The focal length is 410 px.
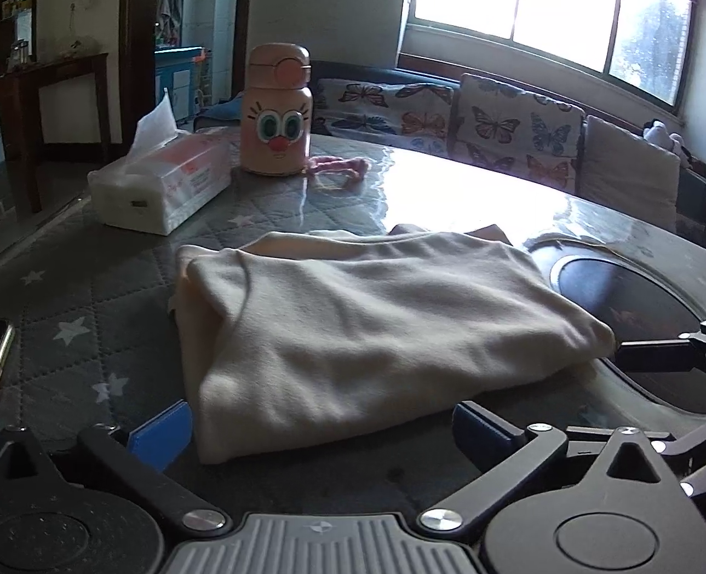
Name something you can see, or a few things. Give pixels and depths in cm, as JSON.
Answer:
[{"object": "pink cartoon-face bottle", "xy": [275, 112], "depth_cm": 39.9}, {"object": "cream garment", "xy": [364, 336], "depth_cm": 21.0}, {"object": "tissue pack", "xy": [161, 183], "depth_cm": 28.3}, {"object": "grey quilted table cover", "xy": [100, 315], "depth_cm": 22.5}, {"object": "pink strap", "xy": [336, 166], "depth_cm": 45.1}, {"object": "butterfly-print sofa", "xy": [484, 128], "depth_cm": 164.7}]

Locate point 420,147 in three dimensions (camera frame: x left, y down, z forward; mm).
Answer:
(-283, -575, 1601)

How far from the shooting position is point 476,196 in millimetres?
494

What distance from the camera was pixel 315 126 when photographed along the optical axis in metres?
1.665

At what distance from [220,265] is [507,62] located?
2.624 metres

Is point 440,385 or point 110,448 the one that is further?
point 440,385

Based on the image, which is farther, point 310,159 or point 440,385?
point 310,159

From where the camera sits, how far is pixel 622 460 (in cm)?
7.7

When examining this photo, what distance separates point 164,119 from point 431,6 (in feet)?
8.544

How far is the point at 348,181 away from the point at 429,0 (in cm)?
249.5

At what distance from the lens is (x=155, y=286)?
25.7 cm

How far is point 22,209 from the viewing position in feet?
5.712

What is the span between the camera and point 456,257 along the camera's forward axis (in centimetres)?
30.3

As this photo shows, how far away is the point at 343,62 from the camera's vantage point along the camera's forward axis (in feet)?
5.956

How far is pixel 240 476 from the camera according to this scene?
158 millimetres

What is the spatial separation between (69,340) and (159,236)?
13.1cm

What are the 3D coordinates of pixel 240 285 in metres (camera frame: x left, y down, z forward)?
(0.063, -0.001, 0.224)
